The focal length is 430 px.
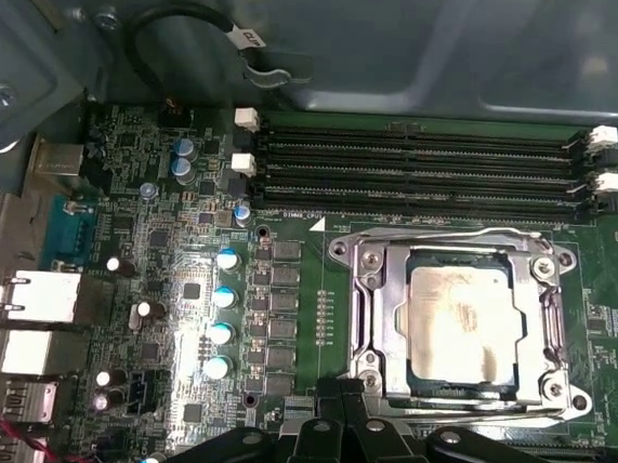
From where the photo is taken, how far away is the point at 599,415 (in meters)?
0.162

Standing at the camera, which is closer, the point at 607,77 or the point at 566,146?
the point at 607,77

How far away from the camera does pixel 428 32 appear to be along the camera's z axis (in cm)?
14.7

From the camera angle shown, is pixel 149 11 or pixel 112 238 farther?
pixel 112 238

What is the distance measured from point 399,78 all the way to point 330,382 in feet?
0.397

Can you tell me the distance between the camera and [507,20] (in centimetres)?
13.7

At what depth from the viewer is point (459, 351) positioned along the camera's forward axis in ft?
0.526

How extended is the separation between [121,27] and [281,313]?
117mm

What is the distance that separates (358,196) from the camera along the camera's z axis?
182 mm

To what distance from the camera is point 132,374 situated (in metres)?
0.154

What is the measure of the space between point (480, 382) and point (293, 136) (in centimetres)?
12.3

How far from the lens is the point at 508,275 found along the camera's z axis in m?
0.171

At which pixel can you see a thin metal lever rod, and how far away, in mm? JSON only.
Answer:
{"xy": [444, 235], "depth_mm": 176}

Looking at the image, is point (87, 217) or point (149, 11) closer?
point (149, 11)

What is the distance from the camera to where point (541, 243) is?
0.575ft

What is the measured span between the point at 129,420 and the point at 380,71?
0.166m

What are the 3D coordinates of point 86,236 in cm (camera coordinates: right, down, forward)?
(-9.1, 0.2, 17.5)

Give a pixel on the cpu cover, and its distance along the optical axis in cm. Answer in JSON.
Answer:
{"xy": [538, 327], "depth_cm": 16.4}

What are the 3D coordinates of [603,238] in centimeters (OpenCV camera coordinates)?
(12.5, 0.3, 18.0)
